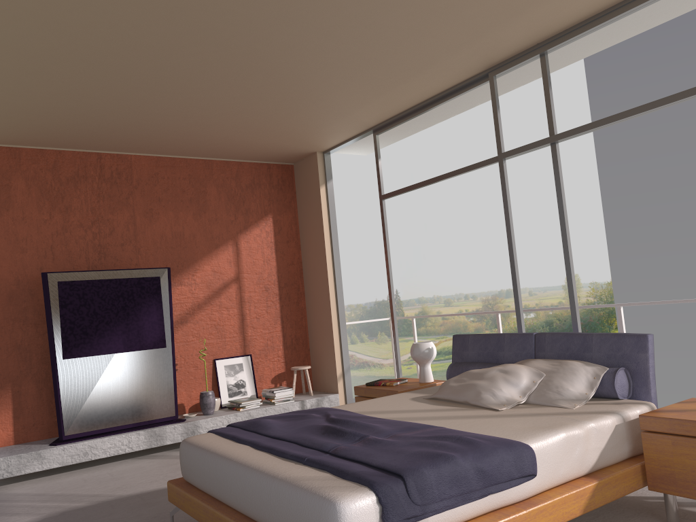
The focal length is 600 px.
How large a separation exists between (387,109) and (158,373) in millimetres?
3469

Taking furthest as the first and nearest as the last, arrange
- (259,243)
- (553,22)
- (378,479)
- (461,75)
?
(259,243), (461,75), (553,22), (378,479)

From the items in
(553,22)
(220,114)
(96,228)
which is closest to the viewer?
(553,22)

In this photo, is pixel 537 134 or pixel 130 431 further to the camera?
pixel 537 134

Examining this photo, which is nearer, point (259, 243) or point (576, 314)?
point (576, 314)

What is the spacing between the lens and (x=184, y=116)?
558 cm

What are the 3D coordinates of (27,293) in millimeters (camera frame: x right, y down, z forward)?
(-3123, 321, 5874)

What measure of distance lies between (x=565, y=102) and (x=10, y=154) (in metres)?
22.1

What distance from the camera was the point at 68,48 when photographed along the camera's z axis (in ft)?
13.2

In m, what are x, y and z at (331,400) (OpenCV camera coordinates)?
(-0.19, 1.61, 6.97)

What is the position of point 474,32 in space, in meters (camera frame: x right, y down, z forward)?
(0.92, -1.66, 4.38)

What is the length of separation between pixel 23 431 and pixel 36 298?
127 centimetres

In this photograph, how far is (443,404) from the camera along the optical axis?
13.1ft

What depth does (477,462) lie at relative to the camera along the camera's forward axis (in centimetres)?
256

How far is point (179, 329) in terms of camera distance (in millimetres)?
6659

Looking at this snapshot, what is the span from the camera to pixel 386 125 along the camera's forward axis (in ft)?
20.8

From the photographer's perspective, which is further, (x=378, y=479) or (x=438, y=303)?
(x=438, y=303)

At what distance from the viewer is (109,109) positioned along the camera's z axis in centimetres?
521

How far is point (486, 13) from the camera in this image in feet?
13.4

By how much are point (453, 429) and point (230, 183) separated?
4831mm

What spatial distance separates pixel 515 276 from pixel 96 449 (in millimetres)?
4058

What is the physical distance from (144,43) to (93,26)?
1.19 feet

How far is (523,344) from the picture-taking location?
4372 mm
